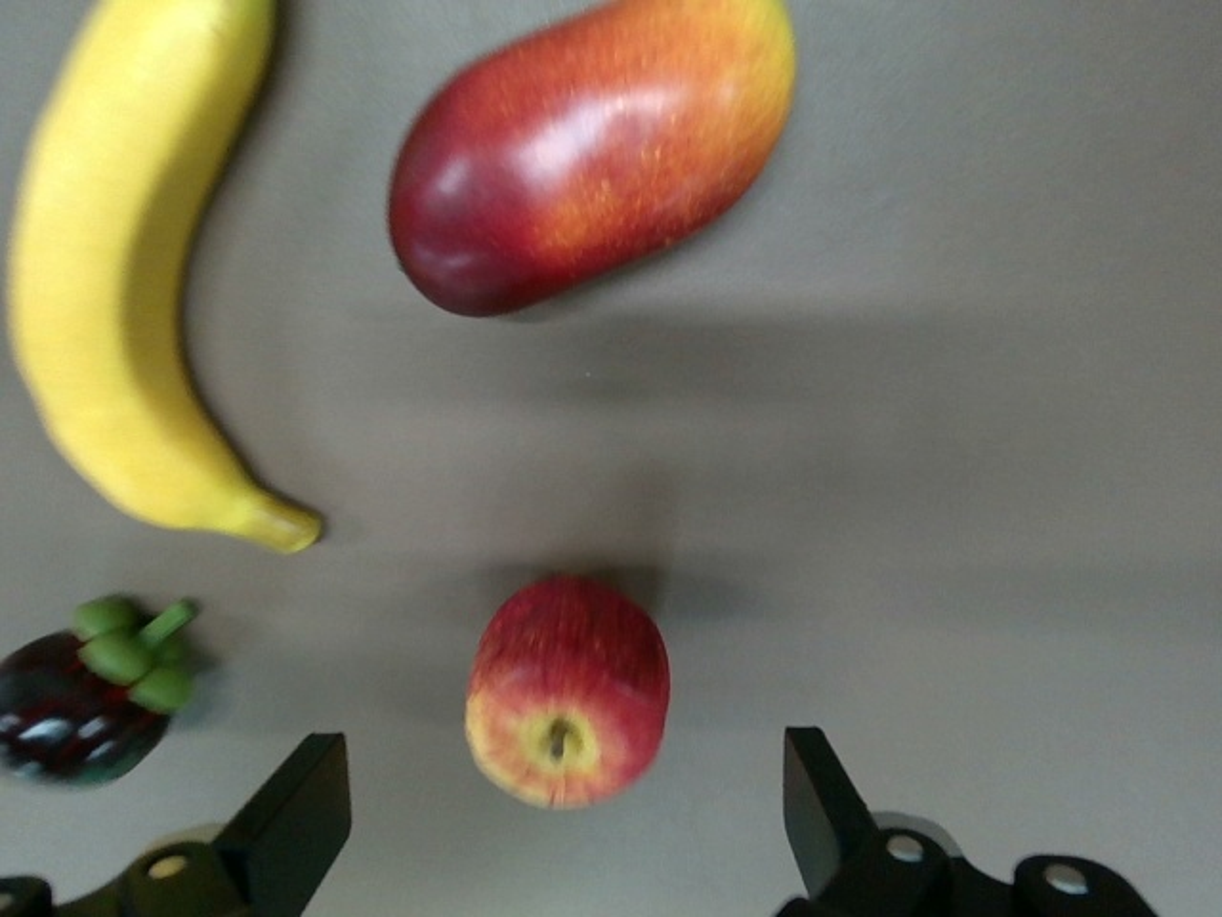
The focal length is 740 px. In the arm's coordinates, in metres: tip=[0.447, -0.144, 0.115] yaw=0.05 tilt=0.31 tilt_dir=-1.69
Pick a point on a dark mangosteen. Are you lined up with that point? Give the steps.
Dark mangosteen: at (86, 688)
Going straight down, the gripper lands at: (604, 513)
Gap right in the image ≈ -0.185 m
Gap up in the image ≈ -0.050 m
Image right, in the arm's axes = (cos(yaw), sin(yaw)) = (cos(0.05), sin(0.05)) = (0.999, 0.050)
Image up, in the arm's axes = (-sin(yaw), cos(yaw)) = (-0.050, 0.999)
Move = gap right * image right + gap up * image up = -0.185 * (0.999, 0.050) + (-0.050) * (-0.050, 0.999) = (-0.182, -0.059) m
Goal = tip + move = (0.447, -0.144) + (-0.182, -0.059) = (0.265, -0.203) m
Distance to move = sqrt((-0.182)^2 + (-0.059)^2) = 0.191 m
Lined up (within 0.02 m)? 0.191 >= 0.02, so no
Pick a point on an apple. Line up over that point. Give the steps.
Apple: at (568, 692)
Going straight down, the gripper lands at: (604, 513)
Gap right in the image ≈ -0.009 m
Gap up in the image ≈ -0.034 m
Image right, in the arm's axes = (cos(yaw), sin(yaw)) = (cos(0.05), sin(0.05)) = (0.999, 0.050)
Image up, in the arm's axes = (-sin(yaw), cos(yaw)) = (-0.050, 0.999)
Move = gap right * image right + gap up * image up = -0.009 * (0.999, 0.050) + (-0.034) * (-0.050, 0.999) = (-0.007, -0.034) m
Goal = tip + move = (0.447, -0.144) + (-0.007, -0.034) = (0.440, -0.178) m
Distance to move = sqrt((-0.007)^2 + (-0.034)^2) = 0.035 m
Lined up before the move (within 0.02 m)? 0.035 >= 0.02, so no
